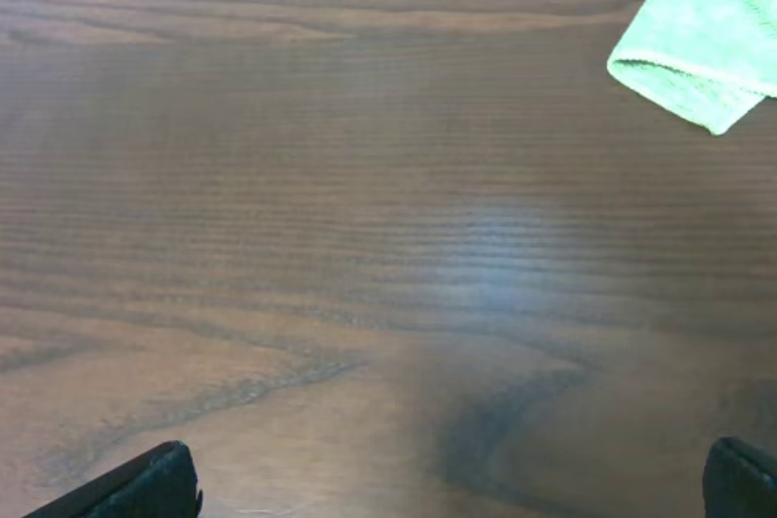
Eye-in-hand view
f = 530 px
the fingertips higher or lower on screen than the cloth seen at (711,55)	Lower
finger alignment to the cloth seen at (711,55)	Right by 0.123 metres and up by 0.069 metres
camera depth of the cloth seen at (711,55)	0.241 metres
